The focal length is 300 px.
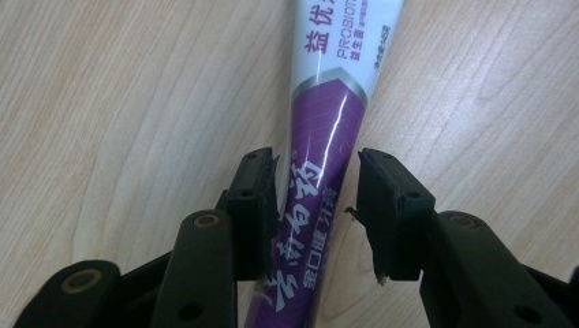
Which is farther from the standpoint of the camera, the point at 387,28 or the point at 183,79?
the point at 183,79

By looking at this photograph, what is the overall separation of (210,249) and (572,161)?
148mm

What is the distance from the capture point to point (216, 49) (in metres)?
0.130

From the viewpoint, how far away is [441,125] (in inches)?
4.90

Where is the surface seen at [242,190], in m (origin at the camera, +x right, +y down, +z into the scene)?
(-0.012, 0.007, 0.076)

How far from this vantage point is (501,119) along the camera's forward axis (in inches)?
4.82

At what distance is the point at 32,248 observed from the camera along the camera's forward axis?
14.7 cm

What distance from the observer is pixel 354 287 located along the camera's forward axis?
13.4 cm

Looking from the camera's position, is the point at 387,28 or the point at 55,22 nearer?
the point at 387,28

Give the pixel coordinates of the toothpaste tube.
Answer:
[321, 157]

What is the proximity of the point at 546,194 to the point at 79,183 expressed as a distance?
20.9 cm

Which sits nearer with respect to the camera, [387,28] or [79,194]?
[387,28]

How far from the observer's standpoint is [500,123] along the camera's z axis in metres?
0.123

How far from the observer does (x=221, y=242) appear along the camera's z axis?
0.064m

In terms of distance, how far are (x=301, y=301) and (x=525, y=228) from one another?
101 mm

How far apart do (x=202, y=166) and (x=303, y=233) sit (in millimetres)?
60

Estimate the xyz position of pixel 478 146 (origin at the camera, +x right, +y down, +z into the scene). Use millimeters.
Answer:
(80, -7, 124)

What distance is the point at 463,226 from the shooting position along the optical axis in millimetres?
67
